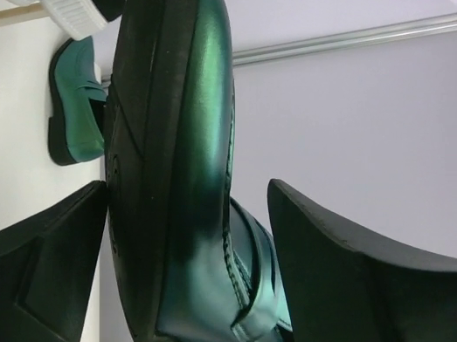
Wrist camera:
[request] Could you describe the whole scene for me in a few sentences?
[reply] A glossy green shoe with visible stitching and a dark sole fills the middle of the view, between two dark gripper fingers. Another green shoe lies on a white surface toward the upper left, near a partly visible white object with a ridged edge. Behind them is a plain pale wall with a metallic rail running across it at a slant.
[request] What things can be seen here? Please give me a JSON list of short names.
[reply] ["shiny green shoe close to the camera", "green shoe in the background", "dark gripper fingers", "white surface", "pale wall", "metallic rail", "partly visible white object with a ridged edge"]
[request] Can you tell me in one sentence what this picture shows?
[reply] A dark green, shiny shoe with a black sole is seen close up between two dark gripper fingers, with another green shoe behind it on a white surface.
